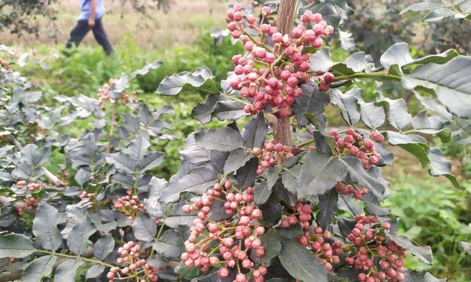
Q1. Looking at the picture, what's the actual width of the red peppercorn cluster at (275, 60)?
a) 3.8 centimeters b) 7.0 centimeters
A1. b) 7.0 centimeters

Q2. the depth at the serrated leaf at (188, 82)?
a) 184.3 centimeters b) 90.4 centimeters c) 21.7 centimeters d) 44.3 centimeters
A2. d) 44.3 centimeters

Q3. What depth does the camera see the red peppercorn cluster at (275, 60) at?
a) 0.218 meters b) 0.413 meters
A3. b) 0.413 meters

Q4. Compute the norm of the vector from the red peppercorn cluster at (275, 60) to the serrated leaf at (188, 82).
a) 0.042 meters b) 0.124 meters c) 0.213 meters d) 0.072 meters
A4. d) 0.072 meters

